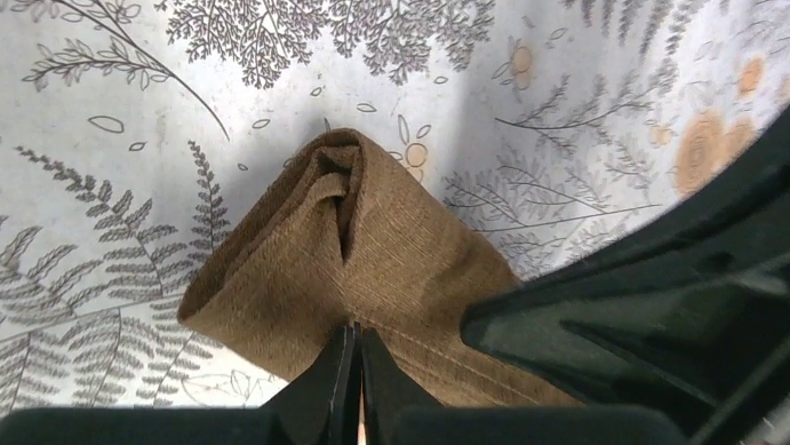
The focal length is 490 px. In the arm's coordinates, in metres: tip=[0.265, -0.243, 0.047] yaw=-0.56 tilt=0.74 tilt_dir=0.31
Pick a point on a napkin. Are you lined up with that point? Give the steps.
Napkin: at (335, 253)
Going straight down, the gripper lands at: (341, 318)
Offset right in the picture: about -0.002 m
Offset up in the picture: about 0.022 m
Picture right, in the arm's axes = (cos(yaw), sin(yaw)) = (cos(-0.56), sin(-0.56)) = (0.847, -0.531)
Picture up, in the arm's axes = (-sin(yaw), cos(yaw)) = (0.531, 0.847)
Move = offset right * picture right + offset up * picture up = -0.002 * (0.847, -0.531) + 0.022 * (0.531, 0.847) = (0.010, 0.020) m
Goal = tip + move = (0.265, -0.243) + (0.010, 0.020) = (0.275, -0.223) m
Length of the move = sqrt(0.010^2 + 0.020^2) = 0.022 m
Lined up (within 0.02 m)? 0.022 >= 0.02, so no
